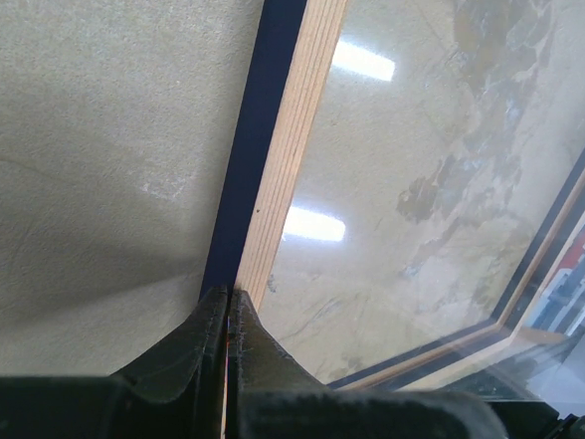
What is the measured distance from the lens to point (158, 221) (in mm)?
135

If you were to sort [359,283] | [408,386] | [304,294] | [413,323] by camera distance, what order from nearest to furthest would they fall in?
[304,294]
[359,283]
[413,323]
[408,386]

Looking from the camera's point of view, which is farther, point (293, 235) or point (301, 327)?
point (301, 327)

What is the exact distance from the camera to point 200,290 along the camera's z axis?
160 mm

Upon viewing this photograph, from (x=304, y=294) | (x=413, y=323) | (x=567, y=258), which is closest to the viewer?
(x=304, y=294)

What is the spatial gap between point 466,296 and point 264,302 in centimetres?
21.0

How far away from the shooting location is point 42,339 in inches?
5.01

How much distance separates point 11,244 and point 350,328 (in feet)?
0.607

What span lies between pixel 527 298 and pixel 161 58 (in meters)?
0.444

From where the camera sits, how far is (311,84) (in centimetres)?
13.8

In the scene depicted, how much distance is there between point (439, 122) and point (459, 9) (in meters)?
0.049

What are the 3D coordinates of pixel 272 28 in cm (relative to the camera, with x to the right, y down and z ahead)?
(-0.6, -5.7, 12.7)

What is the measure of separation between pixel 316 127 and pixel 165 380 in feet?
0.369

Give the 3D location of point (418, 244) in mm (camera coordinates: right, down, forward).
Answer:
(71, 14, 251)

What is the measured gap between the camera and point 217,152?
0.138m

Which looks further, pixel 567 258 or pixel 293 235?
pixel 567 258

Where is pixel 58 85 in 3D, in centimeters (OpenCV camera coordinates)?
(-5.8, -3.3, 10.0)

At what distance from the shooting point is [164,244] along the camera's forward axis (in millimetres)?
141

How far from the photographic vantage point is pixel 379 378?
0.986 feet

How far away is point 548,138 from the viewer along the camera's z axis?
0.965ft

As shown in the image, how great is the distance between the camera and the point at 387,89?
175 millimetres

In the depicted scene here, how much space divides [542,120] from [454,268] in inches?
4.15

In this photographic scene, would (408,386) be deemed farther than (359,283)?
Yes
